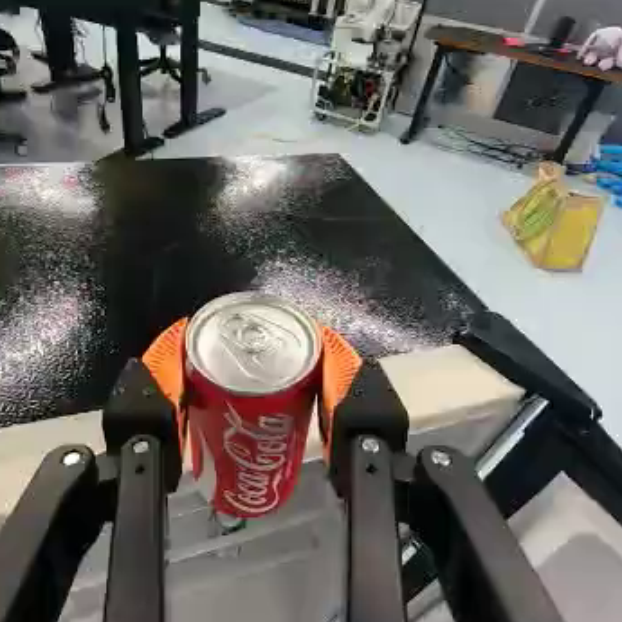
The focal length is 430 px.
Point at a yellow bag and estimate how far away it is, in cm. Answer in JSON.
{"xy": [550, 222], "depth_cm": 183.4}
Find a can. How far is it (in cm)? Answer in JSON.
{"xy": [249, 343], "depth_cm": 17.3}
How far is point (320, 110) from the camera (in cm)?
290.6
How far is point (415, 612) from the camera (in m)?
0.43
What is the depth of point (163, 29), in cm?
294.7
